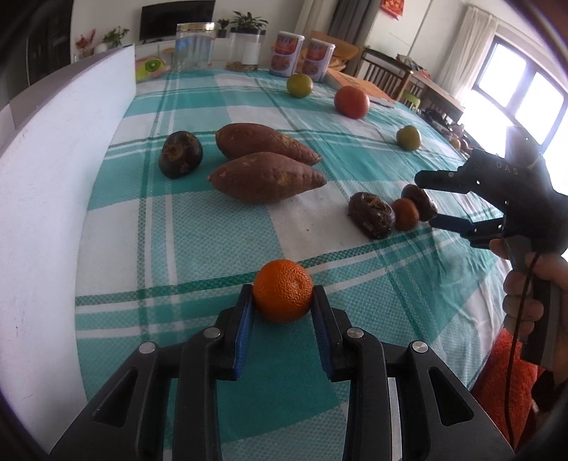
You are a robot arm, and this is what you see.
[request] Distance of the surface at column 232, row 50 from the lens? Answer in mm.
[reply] It's 363 millimeters away.
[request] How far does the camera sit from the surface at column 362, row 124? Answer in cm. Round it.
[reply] Roughly 34 centimeters from the viewpoint.
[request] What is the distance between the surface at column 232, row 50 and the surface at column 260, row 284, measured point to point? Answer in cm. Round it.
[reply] Best guess: 53 centimeters.
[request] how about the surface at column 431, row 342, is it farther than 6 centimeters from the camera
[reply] Yes.
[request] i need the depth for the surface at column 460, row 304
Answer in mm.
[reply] It's about 161 millimeters away.
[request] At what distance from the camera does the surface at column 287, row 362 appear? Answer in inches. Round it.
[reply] About 4 inches.
